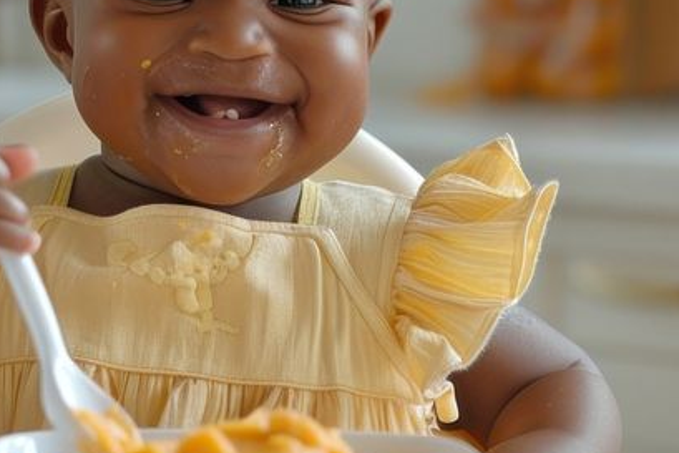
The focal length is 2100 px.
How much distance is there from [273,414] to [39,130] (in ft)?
1.83

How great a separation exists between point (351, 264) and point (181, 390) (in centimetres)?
10

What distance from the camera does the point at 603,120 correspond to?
6.76 ft

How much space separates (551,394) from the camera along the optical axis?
38.2 inches

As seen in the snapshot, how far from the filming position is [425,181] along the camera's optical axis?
1019mm

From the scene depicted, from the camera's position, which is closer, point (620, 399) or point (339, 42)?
point (339, 42)

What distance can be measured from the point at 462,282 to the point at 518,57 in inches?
52.9

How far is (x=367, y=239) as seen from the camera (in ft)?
3.27

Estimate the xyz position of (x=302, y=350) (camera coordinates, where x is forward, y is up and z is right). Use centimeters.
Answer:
(96, -6, -2)

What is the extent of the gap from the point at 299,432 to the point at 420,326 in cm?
30

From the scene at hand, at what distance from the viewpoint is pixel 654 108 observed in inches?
87.9

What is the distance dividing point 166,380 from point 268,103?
0.13 metres

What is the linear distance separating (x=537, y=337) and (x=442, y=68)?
1.60 meters

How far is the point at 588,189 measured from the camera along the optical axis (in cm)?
175

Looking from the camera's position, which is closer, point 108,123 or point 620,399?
point 108,123

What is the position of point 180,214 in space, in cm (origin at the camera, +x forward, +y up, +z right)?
(98, 1, -7)

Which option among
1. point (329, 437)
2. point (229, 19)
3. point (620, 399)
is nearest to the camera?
point (329, 437)

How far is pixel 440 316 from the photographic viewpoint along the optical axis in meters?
0.96

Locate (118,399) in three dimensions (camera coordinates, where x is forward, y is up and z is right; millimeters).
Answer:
(950, -78, -100)

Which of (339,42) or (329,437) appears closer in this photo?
(329,437)

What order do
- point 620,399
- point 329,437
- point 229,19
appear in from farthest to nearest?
point 620,399
point 229,19
point 329,437

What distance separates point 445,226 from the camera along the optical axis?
967 millimetres

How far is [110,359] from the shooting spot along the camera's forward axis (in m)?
0.95
